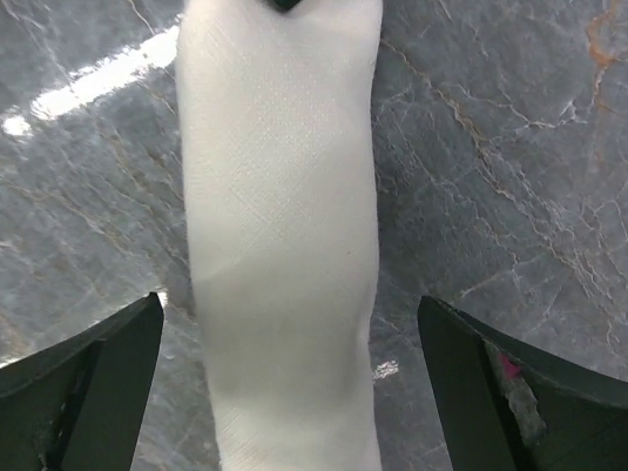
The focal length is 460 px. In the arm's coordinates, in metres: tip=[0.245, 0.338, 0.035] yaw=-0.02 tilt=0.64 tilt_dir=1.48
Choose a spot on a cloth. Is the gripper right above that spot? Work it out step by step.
Cloth: pixel (275, 85)
Where the gripper would land: (288, 308)
Offset right in the picture ≈ -0.003 m
Offset up in the picture ≈ 0.067 m
Picture right, in the arm's axes = (cos(yaw), sin(yaw)) = (cos(-0.02), sin(-0.02)) = (1.000, -0.020)
Picture up, in the arm's axes = (-sin(yaw), cos(yaw)) = (0.020, 1.000)
Move = offset right * picture right + offset up * picture up = -0.003 * (1.000, -0.020) + 0.067 * (0.020, 1.000) = (-0.002, 0.067) m
New position = tip + move = (0.245, 0.338) + (-0.002, 0.067) = (0.243, 0.405) m
Length of the move = sqrt((-0.002)^2 + 0.067^2) = 0.067 m
Lined up (within 0.02 m)? 0.067 >= 0.02, so no
